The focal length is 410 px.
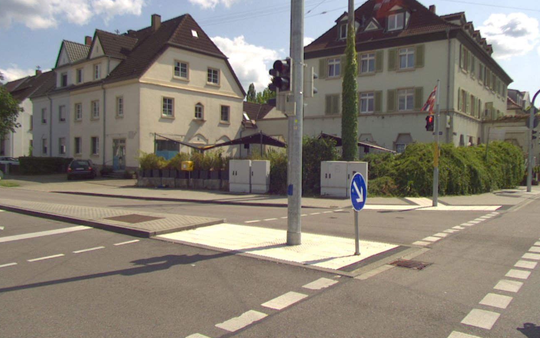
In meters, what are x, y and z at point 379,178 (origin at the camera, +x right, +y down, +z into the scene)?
(4.85, 0.40, 18.11)

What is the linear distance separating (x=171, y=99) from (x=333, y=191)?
19.3 meters

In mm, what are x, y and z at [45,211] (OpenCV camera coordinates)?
(-5975, 1094, 11175)

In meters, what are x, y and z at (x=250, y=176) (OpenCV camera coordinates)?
(-0.91, 0.35, 19.34)

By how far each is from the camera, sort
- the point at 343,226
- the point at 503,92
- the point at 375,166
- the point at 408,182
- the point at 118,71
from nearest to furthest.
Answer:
the point at 343,226 → the point at 408,182 → the point at 375,166 → the point at 118,71 → the point at 503,92

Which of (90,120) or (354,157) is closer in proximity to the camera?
(354,157)

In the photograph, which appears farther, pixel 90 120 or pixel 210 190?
pixel 90 120

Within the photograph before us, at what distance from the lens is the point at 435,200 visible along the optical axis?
47.0 ft

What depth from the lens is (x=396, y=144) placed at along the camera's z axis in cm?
3075

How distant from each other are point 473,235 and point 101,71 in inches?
1298

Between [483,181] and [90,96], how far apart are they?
3090cm

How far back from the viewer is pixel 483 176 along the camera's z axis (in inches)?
726

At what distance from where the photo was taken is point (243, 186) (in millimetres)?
19427

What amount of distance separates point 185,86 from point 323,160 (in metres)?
18.2

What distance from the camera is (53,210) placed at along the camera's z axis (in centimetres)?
1107

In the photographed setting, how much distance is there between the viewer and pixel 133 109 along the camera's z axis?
30779 mm

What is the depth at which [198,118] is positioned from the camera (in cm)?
3450

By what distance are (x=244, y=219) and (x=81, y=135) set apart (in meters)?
30.9

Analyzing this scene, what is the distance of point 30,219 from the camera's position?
10.4 metres

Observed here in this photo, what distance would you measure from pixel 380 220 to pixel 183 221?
197 inches

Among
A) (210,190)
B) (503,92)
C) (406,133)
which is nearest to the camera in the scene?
(210,190)

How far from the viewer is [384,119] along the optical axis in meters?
31.1

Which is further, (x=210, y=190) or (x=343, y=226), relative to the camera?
(x=210, y=190)
